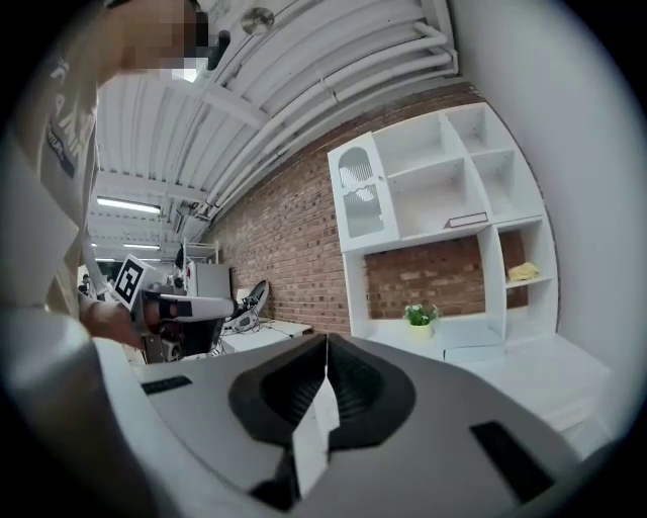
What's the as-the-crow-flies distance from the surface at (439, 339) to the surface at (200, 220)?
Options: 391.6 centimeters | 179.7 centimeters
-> 391.6 centimeters
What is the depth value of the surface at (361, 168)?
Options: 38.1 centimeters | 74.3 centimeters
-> 74.3 centimeters
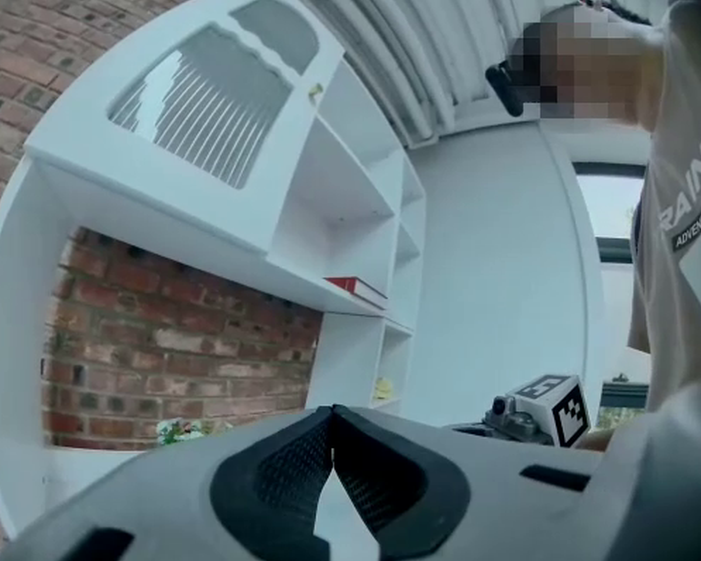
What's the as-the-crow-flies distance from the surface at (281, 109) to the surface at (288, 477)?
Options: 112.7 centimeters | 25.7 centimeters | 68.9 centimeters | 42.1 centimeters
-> 42.1 centimeters
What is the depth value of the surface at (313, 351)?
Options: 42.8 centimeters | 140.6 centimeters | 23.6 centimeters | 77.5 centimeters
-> 77.5 centimeters
